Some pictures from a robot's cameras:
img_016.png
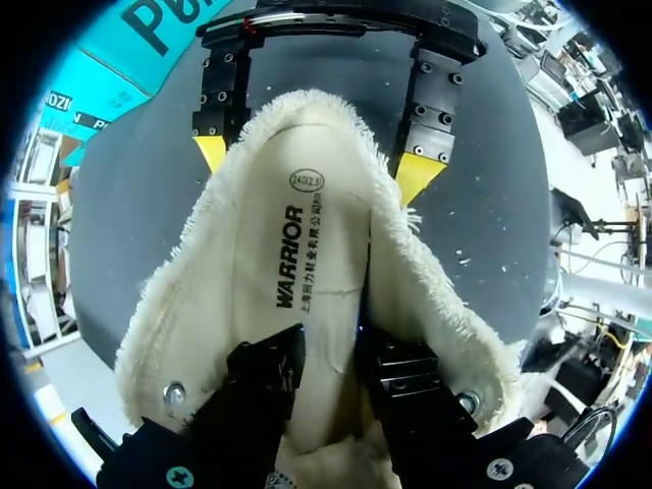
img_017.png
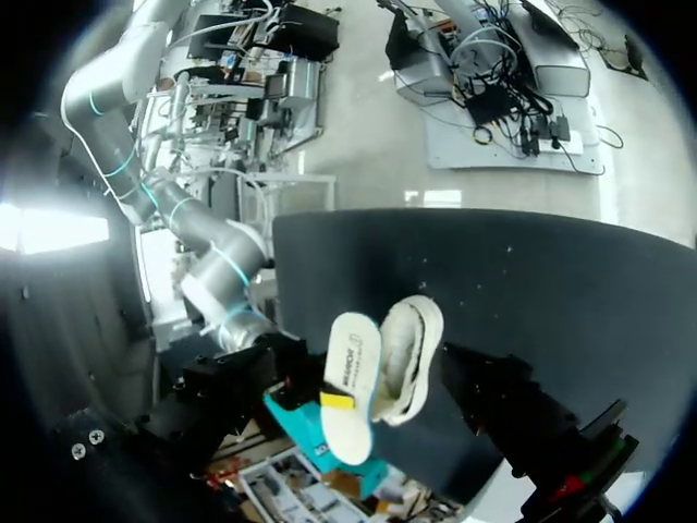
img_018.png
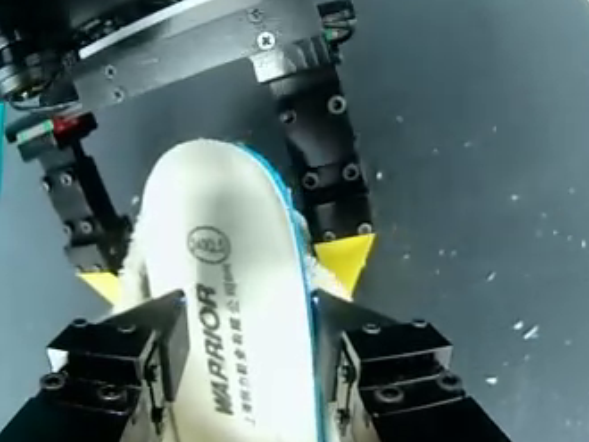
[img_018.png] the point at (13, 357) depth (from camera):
7.7 inches.
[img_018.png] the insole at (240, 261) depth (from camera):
4.5 inches.
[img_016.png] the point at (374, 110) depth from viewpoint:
4.8 inches.
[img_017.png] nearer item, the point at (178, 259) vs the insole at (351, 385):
The insole at (351, 385).
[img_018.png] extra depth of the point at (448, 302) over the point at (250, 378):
1.3 inches.
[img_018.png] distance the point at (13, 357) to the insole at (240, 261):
8.2 inches.
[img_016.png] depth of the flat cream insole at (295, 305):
4.1 inches.
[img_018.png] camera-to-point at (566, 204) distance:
5.3 inches.
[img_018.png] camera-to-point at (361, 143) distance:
6.2 inches.
